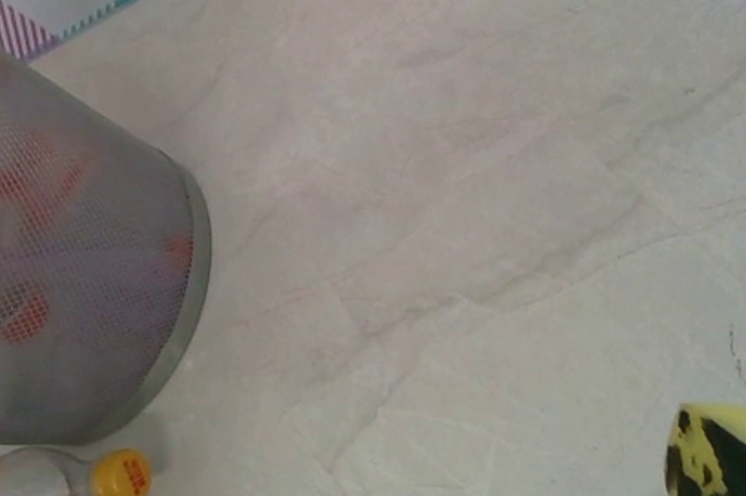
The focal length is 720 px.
Do we move right or left to line up with the orange cap? Answer: left
Project the fingertip-to-orange cap vector onto the approach axis: how long is it? Use cm. Answer: 19.8 cm
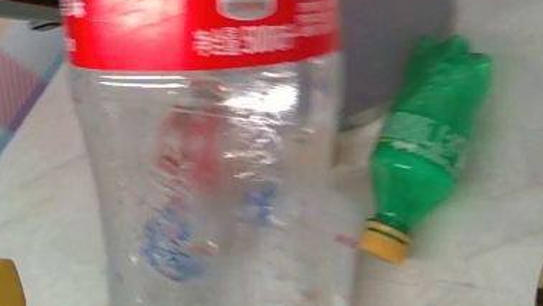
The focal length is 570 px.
Do we move right or left to line up with the green bottle? Answer: right
Project the fingertip-to-green bottle vector onto the approach axis: how long is it? Use cm. Answer: 23.7 cm
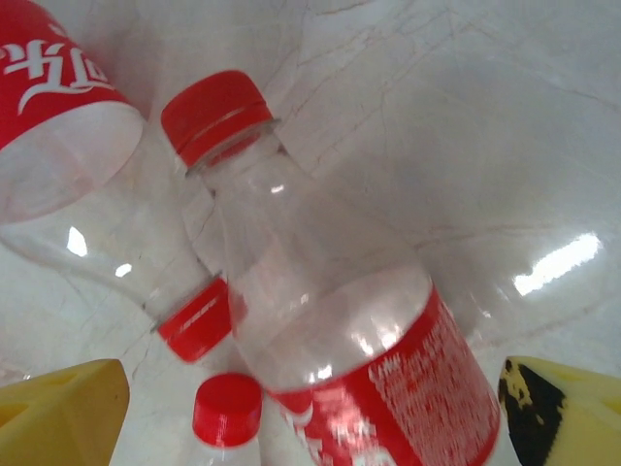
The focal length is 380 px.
Do we move right or left to line up with the bottle located at (229, 400)? Answer: left
Project the fingertip-to-bottle located at (229, 400) vector onto the approach axis: how long is it? Use cm. Answer: 4.8 cm
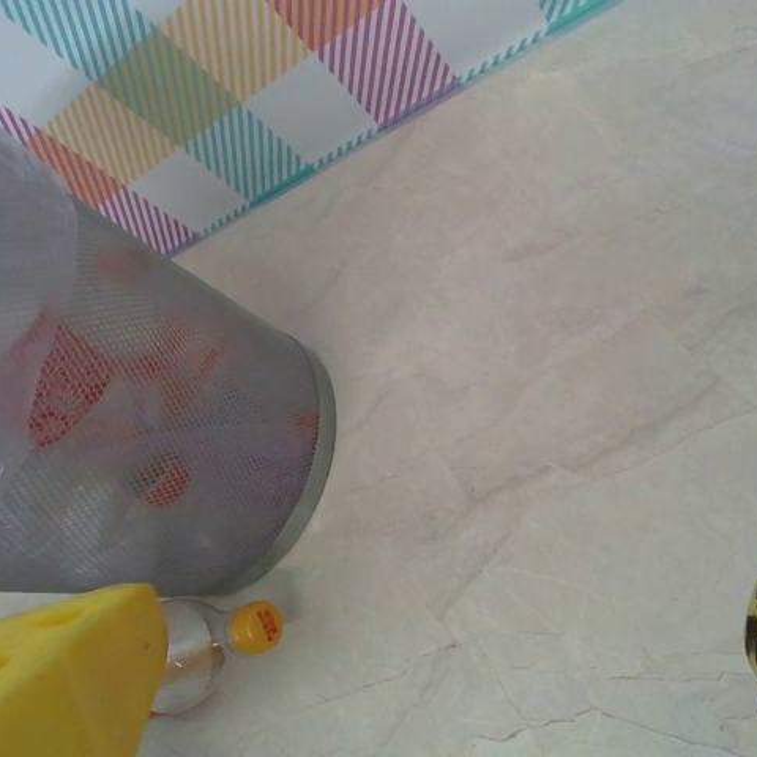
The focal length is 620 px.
Do we move right or left to line up with the orange cap? Answer: left
Project the fingertip-to-orange cap vector onto the approach axis: how long is it? Use cm. Answer: 19.8 cm
